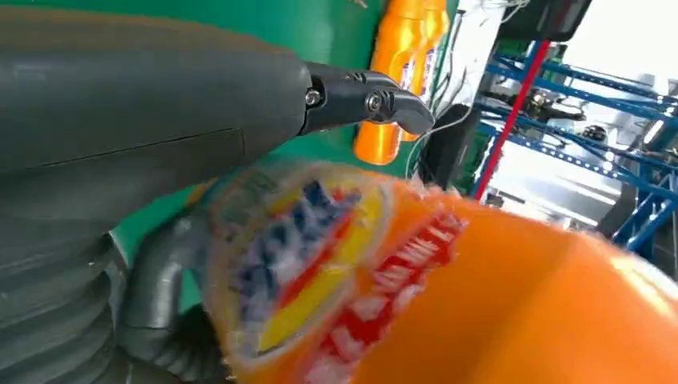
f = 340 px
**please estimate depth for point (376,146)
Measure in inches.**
About 20.5 inches.

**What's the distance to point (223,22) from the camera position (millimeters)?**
About 296 millimeters.

